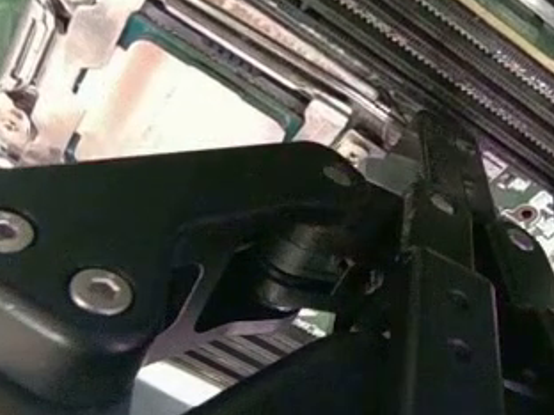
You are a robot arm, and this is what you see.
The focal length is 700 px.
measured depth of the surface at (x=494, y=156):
6.4 inches
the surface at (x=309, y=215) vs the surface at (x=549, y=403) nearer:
The surface at (x=549, y=403)
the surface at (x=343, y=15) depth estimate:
5.7 inches
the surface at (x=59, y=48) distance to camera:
6.4 inches
